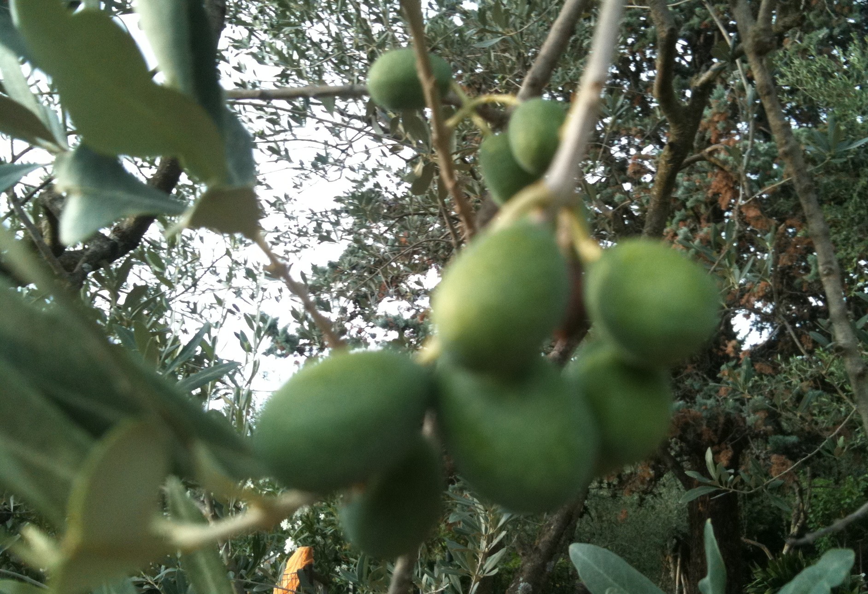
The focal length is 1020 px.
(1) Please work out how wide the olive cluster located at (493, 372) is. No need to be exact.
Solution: approx. 59 millimetres
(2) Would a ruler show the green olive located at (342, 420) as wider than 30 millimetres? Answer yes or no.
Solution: no
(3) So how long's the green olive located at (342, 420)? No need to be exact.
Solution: approx. 24 millimetres
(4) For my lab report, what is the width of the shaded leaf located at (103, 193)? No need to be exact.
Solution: approx. 12 millimetres
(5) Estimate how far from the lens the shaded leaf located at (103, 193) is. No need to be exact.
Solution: approx. 155 millimetres
